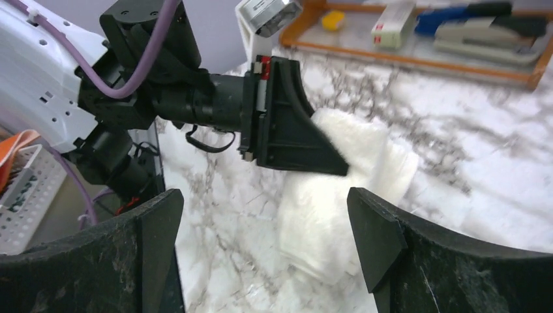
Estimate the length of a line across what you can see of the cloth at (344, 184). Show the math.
Physical size ≈ 15.4 cm
Edges: (304, 272), (373, 123)
Size in the image = √((373 - 304)² + (272 - 123)²) = 164 px
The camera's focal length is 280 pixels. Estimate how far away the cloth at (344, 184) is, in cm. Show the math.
Depth = focal length · physical size / size in the image = 280 · 15.4 / 164 = 26.3 cm
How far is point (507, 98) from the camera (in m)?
0.41
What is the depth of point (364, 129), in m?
0.25
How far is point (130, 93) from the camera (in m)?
0.26
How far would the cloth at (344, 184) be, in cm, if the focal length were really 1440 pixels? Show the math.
Depth = focal length · physical size / size in the image = 1440 · 15.4 / 164 = 135.2 cm
